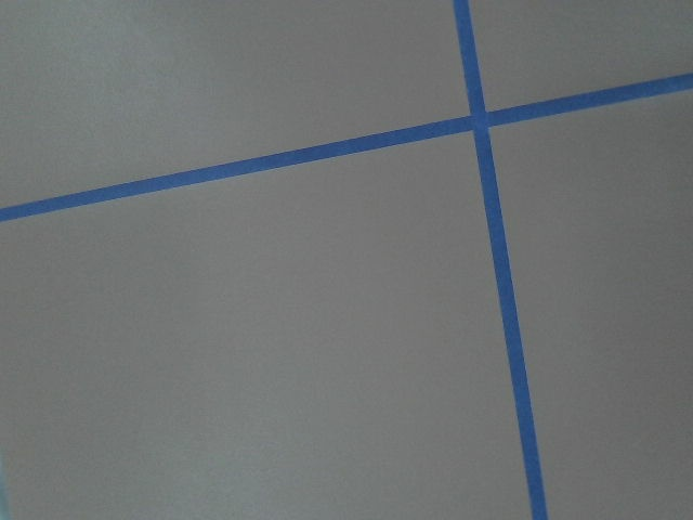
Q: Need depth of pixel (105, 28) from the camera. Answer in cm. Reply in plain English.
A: In camera coordinates, pixel (105, 28) has a depth of 36.8cm.
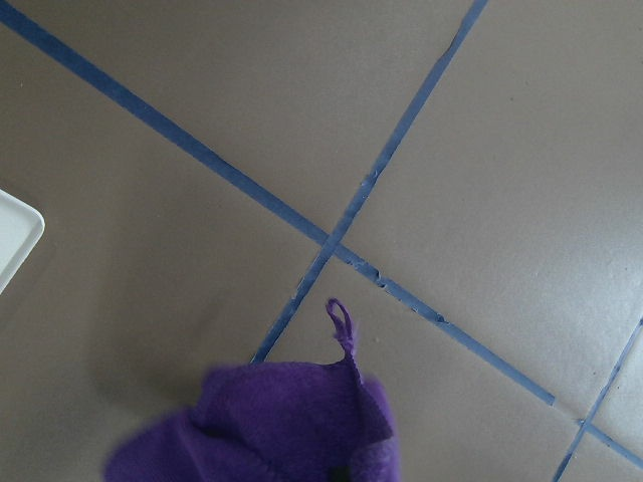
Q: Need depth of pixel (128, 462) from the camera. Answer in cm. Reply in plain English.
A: In camera coordinates, pixel (128, 462) has a depth of 27.6cm.
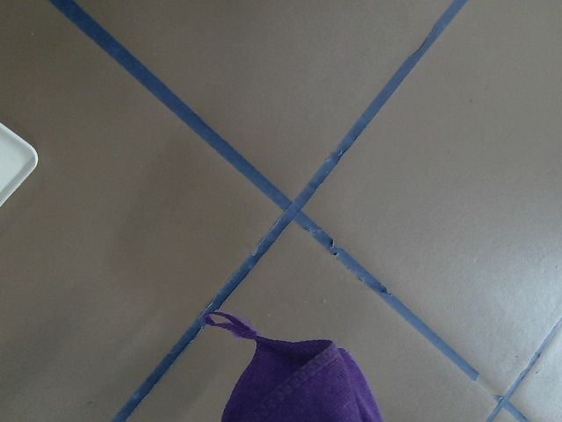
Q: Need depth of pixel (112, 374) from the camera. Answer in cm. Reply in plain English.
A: In camera coordinates, pixel (112, 374) has a depth of 30.0cm.
